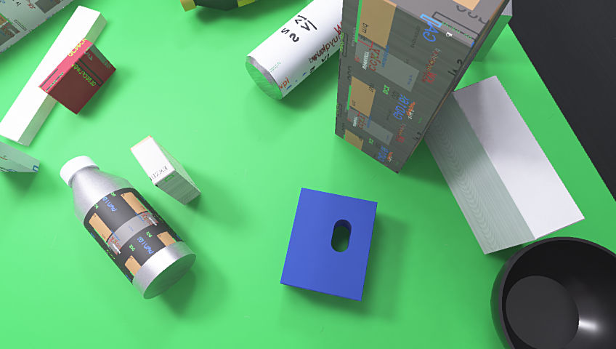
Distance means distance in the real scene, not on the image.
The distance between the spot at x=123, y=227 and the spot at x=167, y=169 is 6.2 centimetres.
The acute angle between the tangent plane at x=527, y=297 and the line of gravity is 90°.
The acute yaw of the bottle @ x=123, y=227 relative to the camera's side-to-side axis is 44°.
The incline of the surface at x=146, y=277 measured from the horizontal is 20°.
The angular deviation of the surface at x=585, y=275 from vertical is 35°.
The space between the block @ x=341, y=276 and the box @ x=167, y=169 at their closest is 9.8 centimetres.
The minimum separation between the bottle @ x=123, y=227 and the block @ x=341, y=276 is 7.9 centimetres.
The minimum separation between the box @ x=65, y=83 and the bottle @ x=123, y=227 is 7.0 centimetres.
